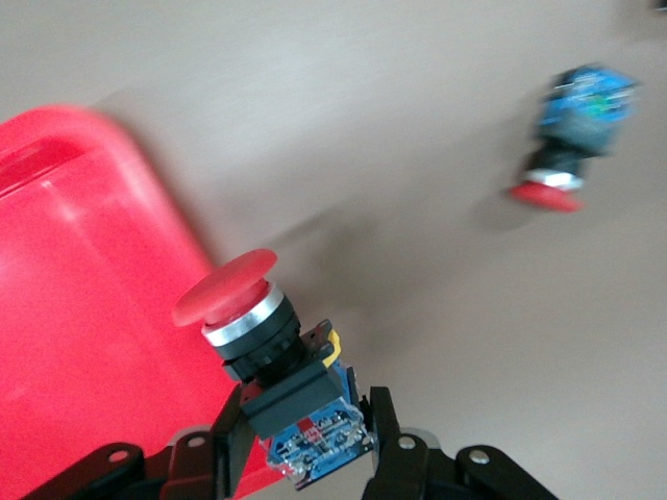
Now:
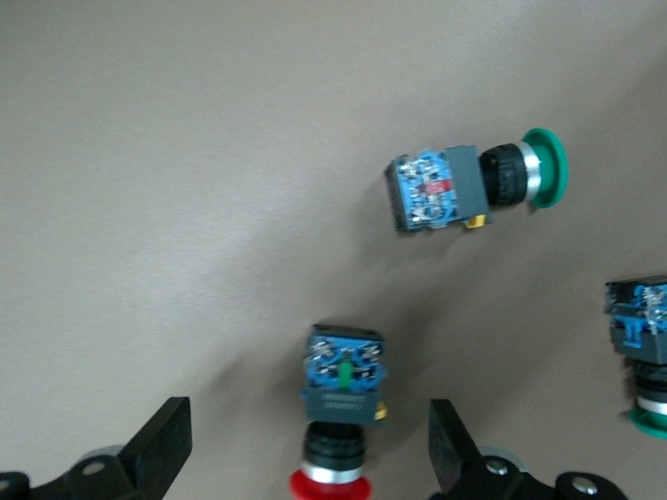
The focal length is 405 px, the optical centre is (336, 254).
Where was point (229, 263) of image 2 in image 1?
out of view
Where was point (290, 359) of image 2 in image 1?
[529, 98]
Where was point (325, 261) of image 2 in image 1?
[586, 19]
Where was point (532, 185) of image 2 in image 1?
out of view
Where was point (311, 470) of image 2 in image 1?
[545, 174]
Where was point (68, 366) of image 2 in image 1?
[360, 52]
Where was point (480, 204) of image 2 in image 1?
out of view
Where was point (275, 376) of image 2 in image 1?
[514, 109]
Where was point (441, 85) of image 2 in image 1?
out of view
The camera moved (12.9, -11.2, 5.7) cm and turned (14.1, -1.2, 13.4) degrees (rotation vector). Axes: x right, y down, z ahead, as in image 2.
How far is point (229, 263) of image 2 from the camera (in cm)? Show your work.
Match in image 1: out of view, so can't triangulate
Estimated depth ~ 20.1 cm
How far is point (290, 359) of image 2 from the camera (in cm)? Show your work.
Match in image 1: (529, 98)
Lens distortion: small
With the camera's turn undone = (529, 98) rotated by (-14.1, 1.2, -13.4) degrees = (497, 165)
Disparity in x = 497 - 290 = 207 px
Pixels from centre = 497 - 336 = 161 px
Depth = (focal length * move right - pixels from centre * move ahead) / disparity = (405 * 12.9 - 161 * 5.7) / 207 = (5224.5 - 917.7) / 207 = 4306.8 / 207 = 20.8 cm
